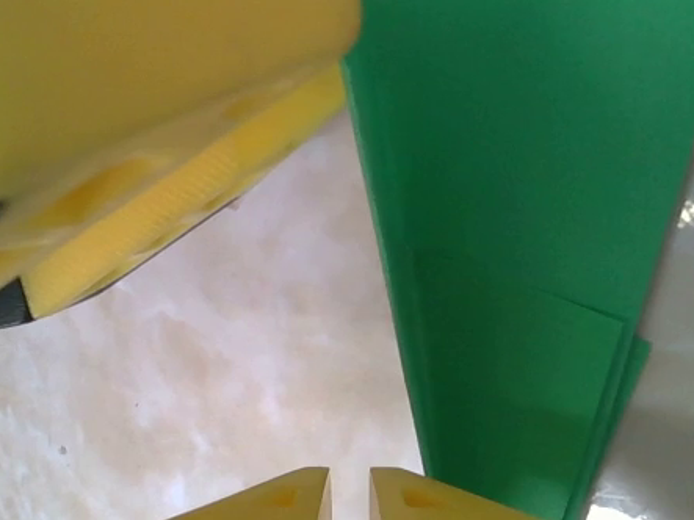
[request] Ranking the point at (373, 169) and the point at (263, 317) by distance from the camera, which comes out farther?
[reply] point at (263, 317)
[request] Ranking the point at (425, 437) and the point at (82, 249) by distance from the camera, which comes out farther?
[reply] point at (425, 437)
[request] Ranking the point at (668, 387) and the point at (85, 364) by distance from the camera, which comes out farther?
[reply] point at (85, 364)
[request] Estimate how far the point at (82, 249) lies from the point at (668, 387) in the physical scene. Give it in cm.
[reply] 9.0
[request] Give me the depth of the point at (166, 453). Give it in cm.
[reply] 18.0
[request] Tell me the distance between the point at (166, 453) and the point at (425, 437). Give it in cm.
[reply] 9.2
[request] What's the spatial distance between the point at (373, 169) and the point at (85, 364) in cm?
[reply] 13.5
